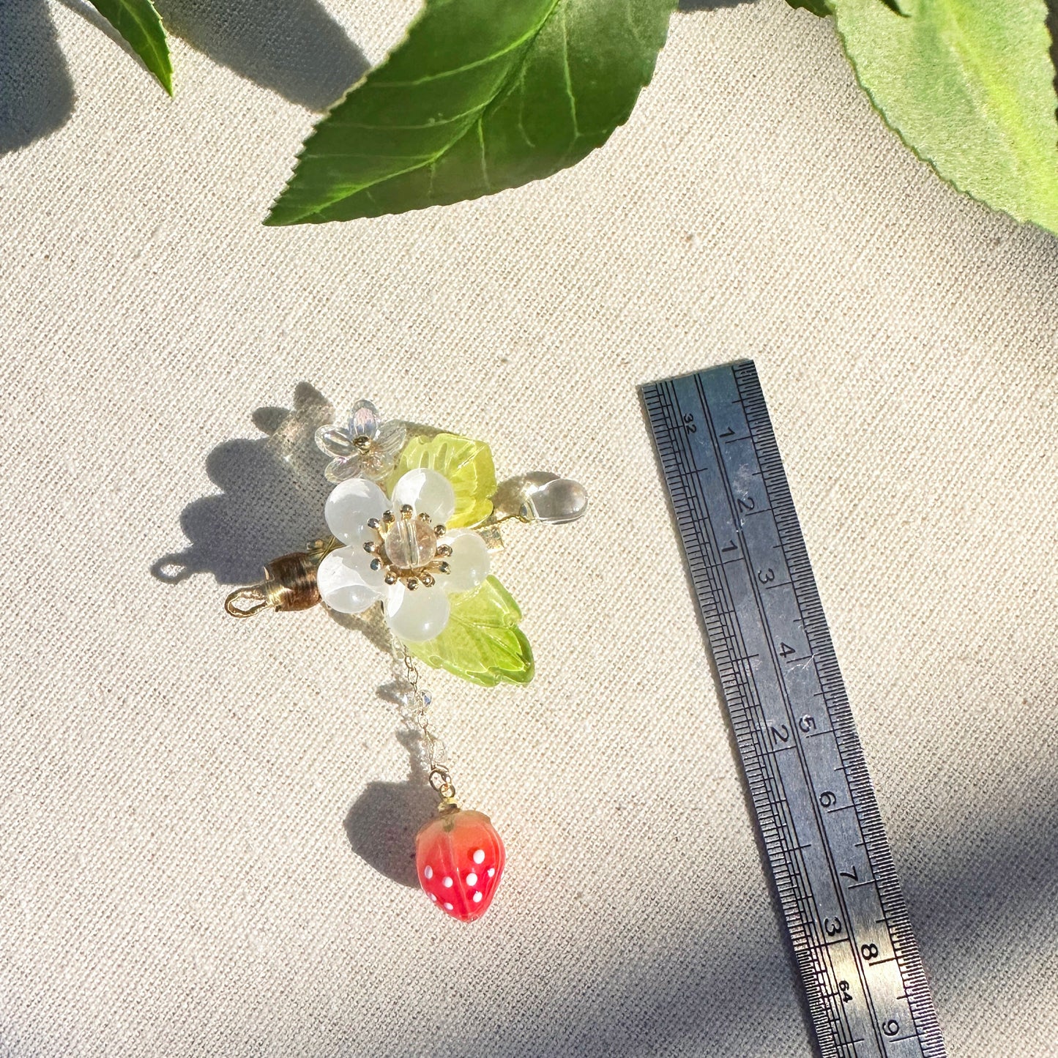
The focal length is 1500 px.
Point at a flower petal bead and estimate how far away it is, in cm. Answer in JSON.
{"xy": [349, 580], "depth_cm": 19.1}
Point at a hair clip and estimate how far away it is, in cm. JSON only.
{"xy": [423, 594], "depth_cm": 19.1}
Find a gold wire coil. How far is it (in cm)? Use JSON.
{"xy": [283, 583], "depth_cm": 19.4}
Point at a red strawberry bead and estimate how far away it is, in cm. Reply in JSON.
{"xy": [459, 862], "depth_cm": 19.6}
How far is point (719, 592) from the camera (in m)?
0.208
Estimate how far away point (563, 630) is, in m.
0.207
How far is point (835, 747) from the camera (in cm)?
20.8
